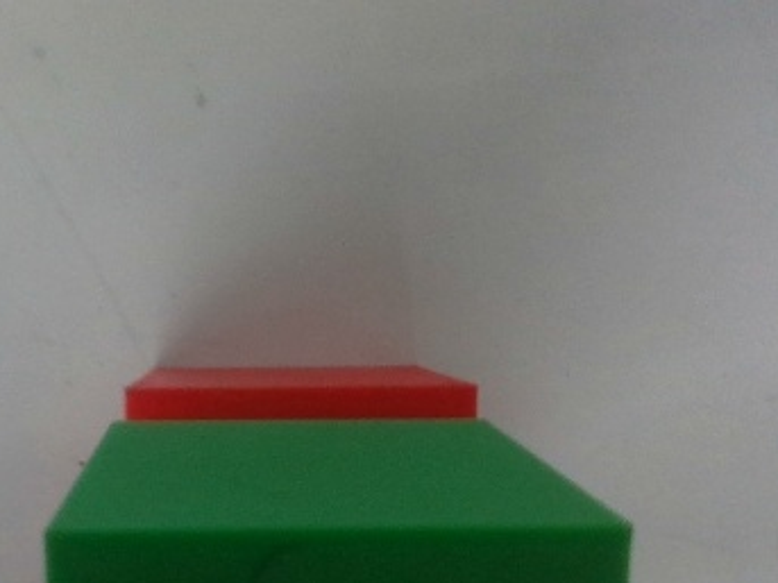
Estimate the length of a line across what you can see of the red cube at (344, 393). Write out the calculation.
Physical span: about 6.2 cm
Endpoints: (125, 393), (477, 393)
Span in pixels = 477 - 125 = 352 px
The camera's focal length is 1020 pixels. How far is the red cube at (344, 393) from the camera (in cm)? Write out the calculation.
Distance from the camera = focal length * physical span / span in pixels = 1020 * 6.2 / 352 = 18.0 cm
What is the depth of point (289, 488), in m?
0.113
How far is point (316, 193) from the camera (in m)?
0.189
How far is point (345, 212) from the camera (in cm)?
19.0
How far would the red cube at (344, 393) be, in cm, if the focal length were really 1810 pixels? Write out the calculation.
Distance from the camera = focal length * physical span / span in pixels = 1810 * 6.2 / 352 = 31.9 cm
